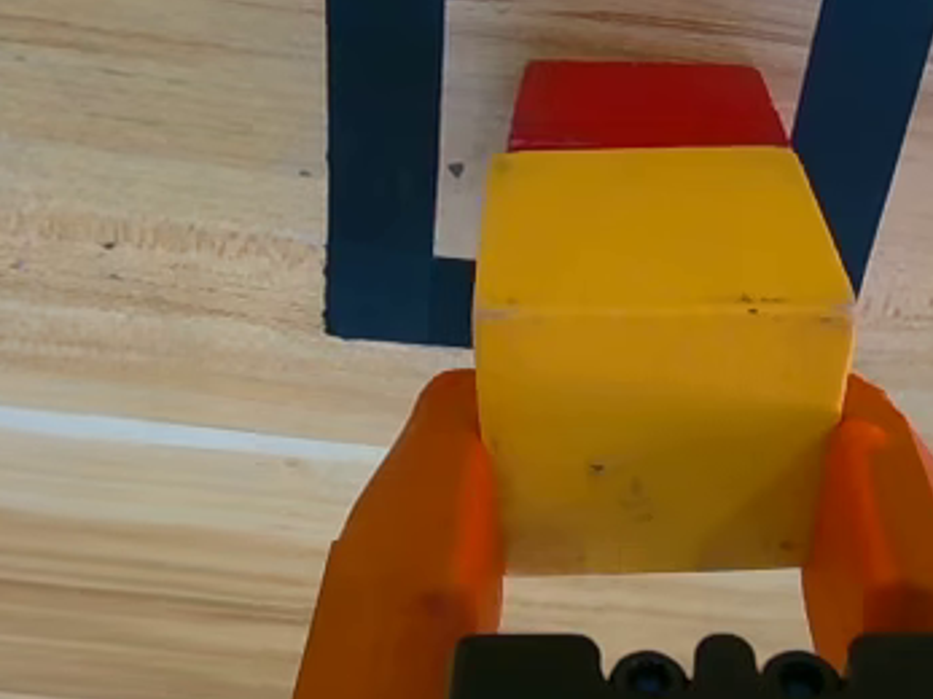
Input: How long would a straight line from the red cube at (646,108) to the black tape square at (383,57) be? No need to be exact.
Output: 2 in
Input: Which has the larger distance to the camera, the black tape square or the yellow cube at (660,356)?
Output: the black tape square
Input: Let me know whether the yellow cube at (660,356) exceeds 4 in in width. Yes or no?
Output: no
